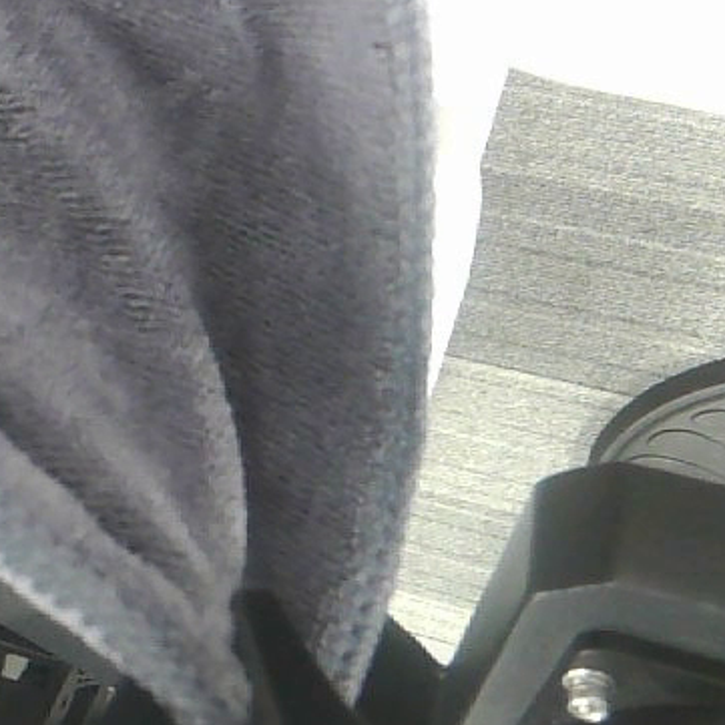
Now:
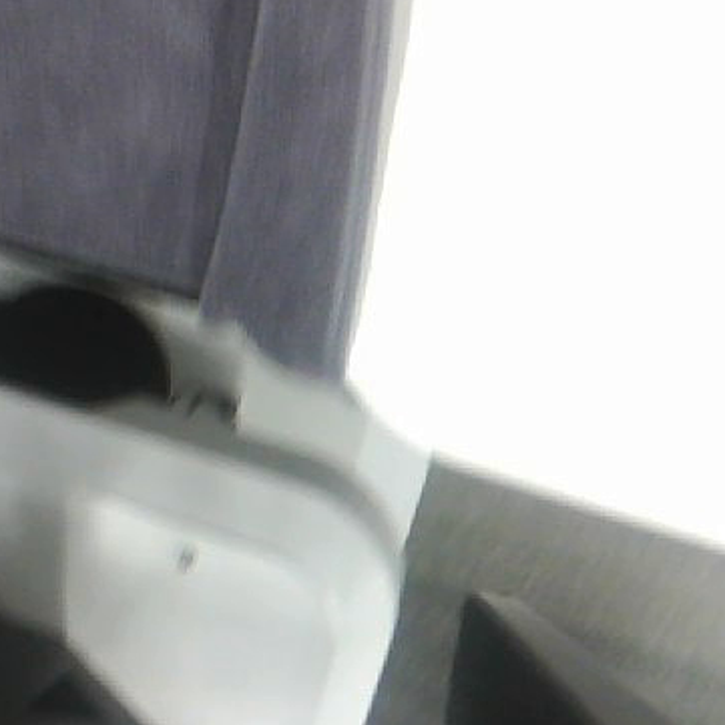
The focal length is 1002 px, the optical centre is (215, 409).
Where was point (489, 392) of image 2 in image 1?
out of view
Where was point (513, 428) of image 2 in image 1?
[653, 53]
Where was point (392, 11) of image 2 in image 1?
out of view
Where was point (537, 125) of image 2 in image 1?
out of view
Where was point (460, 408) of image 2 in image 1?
[562, 28]
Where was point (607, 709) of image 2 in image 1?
on the gripper
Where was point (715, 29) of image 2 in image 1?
out of view
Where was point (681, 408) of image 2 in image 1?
out of view
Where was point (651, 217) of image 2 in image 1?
out of view
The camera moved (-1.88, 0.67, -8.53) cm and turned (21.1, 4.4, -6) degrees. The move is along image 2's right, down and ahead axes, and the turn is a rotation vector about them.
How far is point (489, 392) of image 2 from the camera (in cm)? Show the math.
Match in image 1: out of view, so can't triangulate
Depth by eye ≈ 23.6 cm
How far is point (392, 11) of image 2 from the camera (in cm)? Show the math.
Match in image 1: out of view, so can't triangulate
Depth by eye ≈ 20.2 cm
